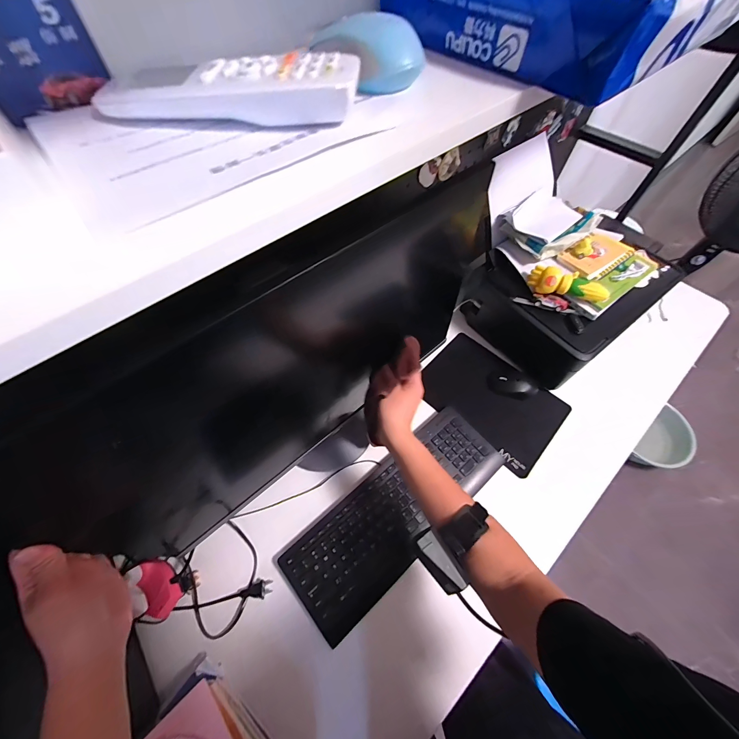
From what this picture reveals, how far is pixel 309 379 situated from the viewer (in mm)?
665

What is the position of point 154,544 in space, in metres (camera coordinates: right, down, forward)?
(-0.341, 0.278, 0.495)

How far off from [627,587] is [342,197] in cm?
168.1

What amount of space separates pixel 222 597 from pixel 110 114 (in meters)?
0.61

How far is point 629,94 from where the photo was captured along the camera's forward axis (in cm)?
103.6

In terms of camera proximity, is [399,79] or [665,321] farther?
[665,321]

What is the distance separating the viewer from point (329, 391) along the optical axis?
0.67 metres

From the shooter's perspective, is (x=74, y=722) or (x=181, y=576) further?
(x=181, y=576)

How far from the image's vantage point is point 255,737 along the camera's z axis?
0.39 metres

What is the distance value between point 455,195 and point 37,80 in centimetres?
60.6

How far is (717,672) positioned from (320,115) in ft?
6.00

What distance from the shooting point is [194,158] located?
18.0cm

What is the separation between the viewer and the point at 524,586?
0.32 metres

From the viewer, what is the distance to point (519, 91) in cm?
22.9

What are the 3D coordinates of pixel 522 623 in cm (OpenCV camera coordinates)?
(14.7, 24.4, 30.0)

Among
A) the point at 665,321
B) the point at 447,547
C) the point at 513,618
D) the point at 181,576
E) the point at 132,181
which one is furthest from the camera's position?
the point at 665,321

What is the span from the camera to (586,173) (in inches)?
43.62

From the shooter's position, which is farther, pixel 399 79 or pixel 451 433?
pixel 451 433

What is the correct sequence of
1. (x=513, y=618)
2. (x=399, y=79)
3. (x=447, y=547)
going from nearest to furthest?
(x=399, y=79)
(x=513, y=618)
(x=447, y=547)

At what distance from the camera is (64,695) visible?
9.20 inches

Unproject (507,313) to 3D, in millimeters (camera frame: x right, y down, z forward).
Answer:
(288, -117, 653)

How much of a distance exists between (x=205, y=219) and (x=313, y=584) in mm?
535

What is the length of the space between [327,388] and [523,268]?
478 mm
